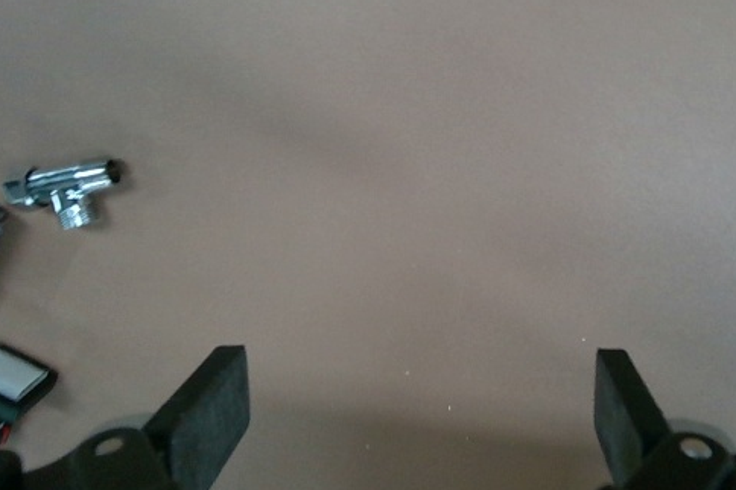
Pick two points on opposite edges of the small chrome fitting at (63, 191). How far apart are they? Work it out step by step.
True size ≈ 3.5 cm
Edges: (60, 167), (68, 228)
Size in pixels = √((68 − 60)² + (228 − 167)²) = 62 px
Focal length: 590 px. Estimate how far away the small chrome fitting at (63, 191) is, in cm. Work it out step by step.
Distance = focal length × true size / size in pixels = 590 × 3.5 / 62 = 33.3 cm
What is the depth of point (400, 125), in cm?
34.9
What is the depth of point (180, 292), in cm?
36.3
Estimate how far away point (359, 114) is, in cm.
34.8
